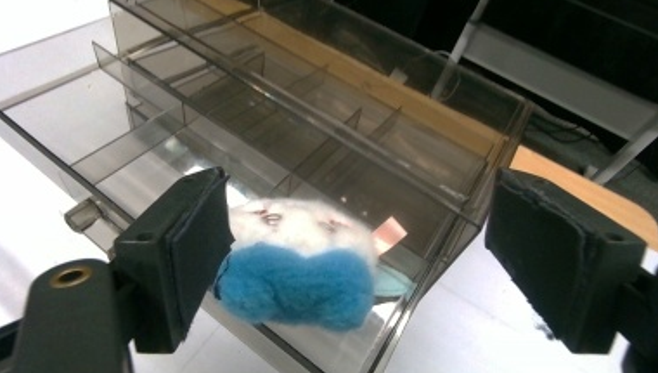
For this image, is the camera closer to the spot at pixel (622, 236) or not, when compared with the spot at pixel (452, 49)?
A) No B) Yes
B)
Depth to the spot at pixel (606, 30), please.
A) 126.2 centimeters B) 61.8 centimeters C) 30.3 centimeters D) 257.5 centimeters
A)
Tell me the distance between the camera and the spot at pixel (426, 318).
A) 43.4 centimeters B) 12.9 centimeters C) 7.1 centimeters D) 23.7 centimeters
D)
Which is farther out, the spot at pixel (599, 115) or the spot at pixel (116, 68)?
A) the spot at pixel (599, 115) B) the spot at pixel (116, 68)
A)
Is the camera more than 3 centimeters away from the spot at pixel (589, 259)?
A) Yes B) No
A)
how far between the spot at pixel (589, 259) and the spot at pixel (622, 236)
0.7 centimeters
